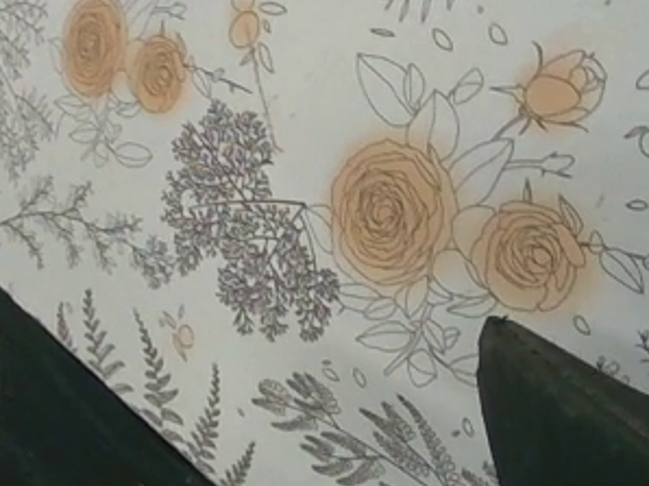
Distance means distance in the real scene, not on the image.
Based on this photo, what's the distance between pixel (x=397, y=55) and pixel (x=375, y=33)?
About 10 mm.
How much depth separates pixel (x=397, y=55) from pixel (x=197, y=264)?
Pixel (x=197, y=264) is farther by 51 mm.
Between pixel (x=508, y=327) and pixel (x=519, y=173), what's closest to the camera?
Pixel (x=508, y=327), by the look of it.
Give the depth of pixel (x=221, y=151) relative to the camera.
The camera is 272 mm from pixel (x=221, y=151).
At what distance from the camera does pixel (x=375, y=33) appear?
About 233 mm from the camera.
